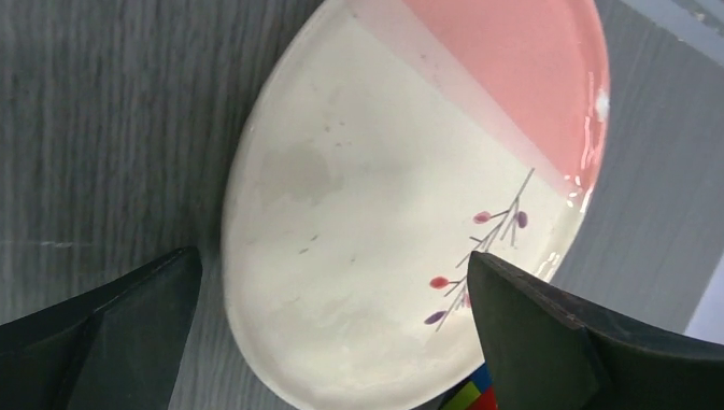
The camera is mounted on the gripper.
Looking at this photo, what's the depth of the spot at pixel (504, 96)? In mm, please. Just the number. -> 200
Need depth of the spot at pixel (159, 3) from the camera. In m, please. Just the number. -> 0.118
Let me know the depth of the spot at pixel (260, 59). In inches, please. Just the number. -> 5.5
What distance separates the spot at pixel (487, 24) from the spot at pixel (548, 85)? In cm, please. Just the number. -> 5.1
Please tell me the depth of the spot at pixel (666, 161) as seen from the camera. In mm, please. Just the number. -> 344
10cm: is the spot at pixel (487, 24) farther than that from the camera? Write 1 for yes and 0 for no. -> 1
